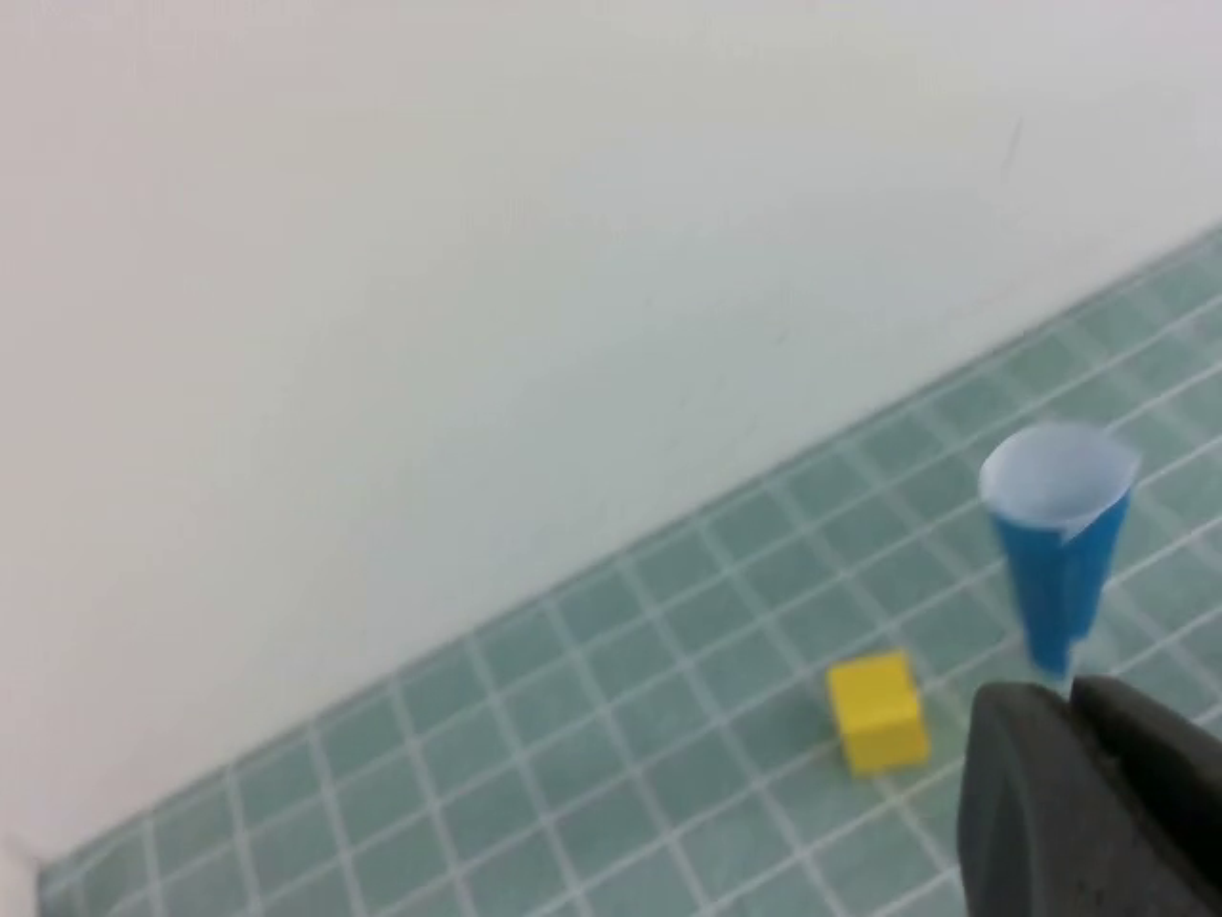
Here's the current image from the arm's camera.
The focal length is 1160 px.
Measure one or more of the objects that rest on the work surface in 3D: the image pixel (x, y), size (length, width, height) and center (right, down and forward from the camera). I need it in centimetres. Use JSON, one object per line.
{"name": "blue cup", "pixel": [1056, 495], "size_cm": [5.6, 5.4, 13.4], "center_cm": [19.5, 5.3, 50.8]}
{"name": "yellow cube", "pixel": [877, 709], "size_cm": [3.7, 3.7, 3.8], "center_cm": [12.4, 12.1, 53.9]}

